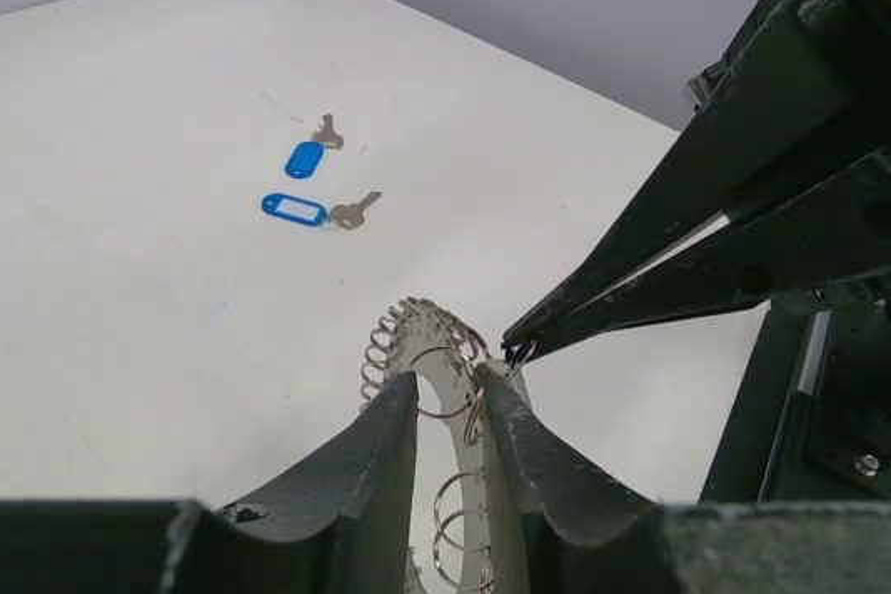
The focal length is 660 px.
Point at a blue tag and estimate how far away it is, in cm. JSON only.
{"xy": [292, 209], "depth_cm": 47.9}
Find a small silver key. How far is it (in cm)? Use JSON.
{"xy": [347, 217], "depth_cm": 48.5}
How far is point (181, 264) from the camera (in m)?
0.42
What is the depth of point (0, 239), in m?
0.40
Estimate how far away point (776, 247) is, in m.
0.14
